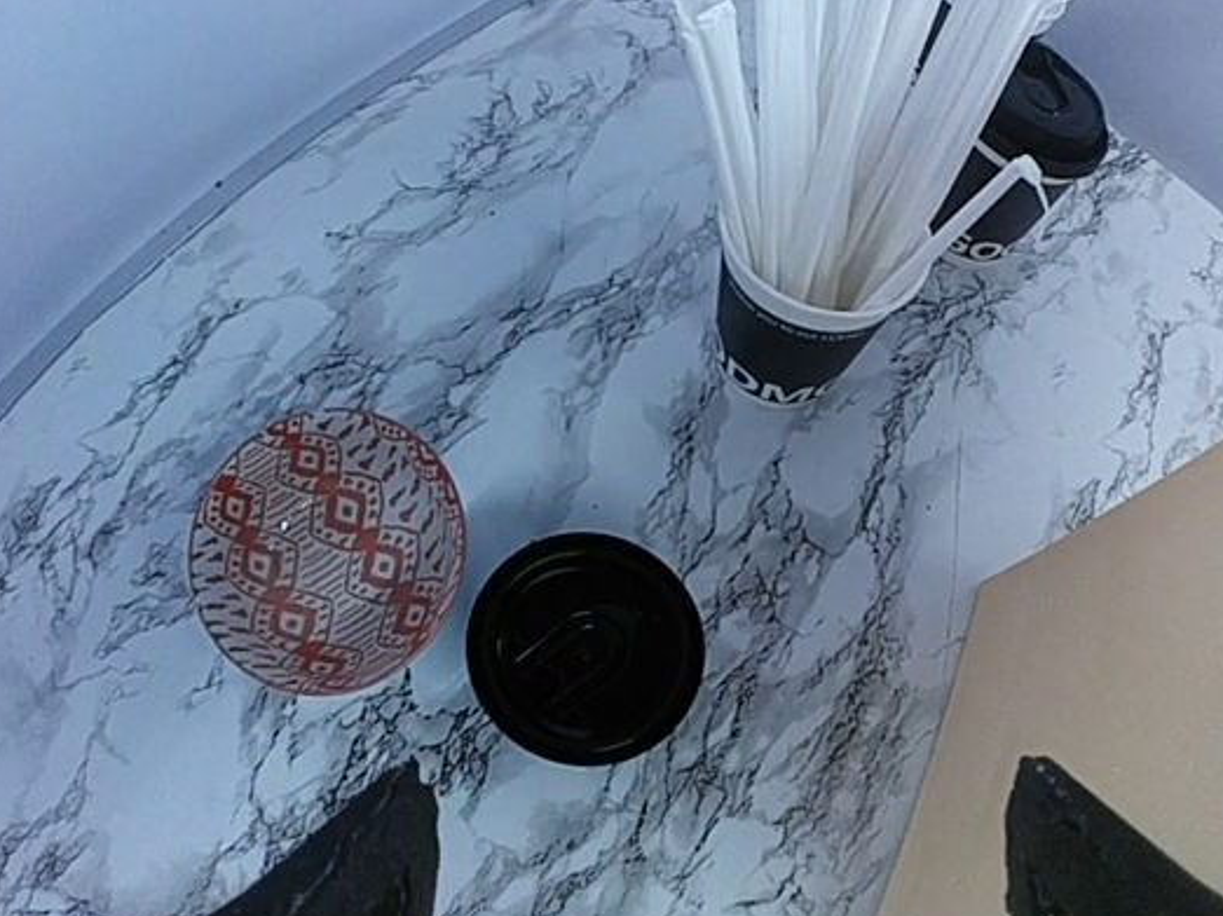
Kindly provide the distance between the red patterned bowl @ (326, 549) and the black lid @ (586, 633). Round it. Use a full sentence. -> The red patterned bowl @ (326, 549) and the black lid @ (586, 633) sit about 5 inches from each other.
Looking at the black lid @ (586, 633), how wide is it? Round it. Use a full sentence. -> The black lid @ (586, 633) has a width of 3 inches.
For this image, determine the depth of the black lid @ (586, 633). Round it. Use a full sentence. -> The estimated depth of the black lid @ (586, 633) from the camera is 12 inches.
Find the distance between the red patterned bowl and the camera. Round it. Use a full sentence. -> The range from the camera to the red patterned bowl is 13 inches.
